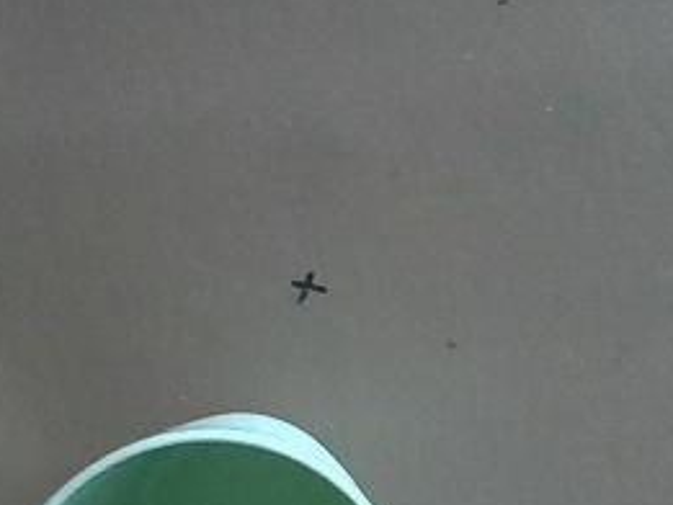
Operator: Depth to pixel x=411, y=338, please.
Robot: 295 mm
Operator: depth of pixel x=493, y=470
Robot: 296 mm
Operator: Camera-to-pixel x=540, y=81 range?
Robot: 293 mm
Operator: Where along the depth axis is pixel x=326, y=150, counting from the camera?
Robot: 293 mm
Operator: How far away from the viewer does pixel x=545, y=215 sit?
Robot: 294 mm
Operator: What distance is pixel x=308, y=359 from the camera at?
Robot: 295 mm
